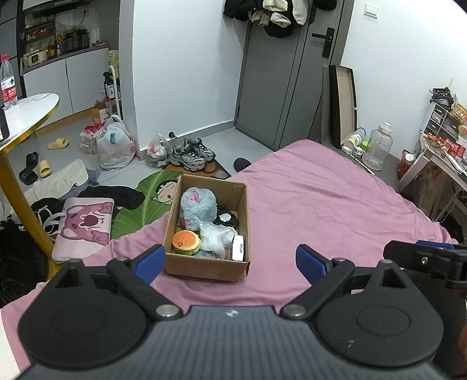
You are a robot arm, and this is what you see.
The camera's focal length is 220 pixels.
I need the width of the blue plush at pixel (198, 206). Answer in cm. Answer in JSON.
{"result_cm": 7.7}

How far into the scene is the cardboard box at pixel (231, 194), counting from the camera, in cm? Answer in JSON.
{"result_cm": 49.8}

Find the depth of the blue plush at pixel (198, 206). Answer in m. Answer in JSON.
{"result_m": 0.445}

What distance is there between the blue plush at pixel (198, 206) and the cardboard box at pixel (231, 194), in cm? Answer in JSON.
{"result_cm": 8.9}

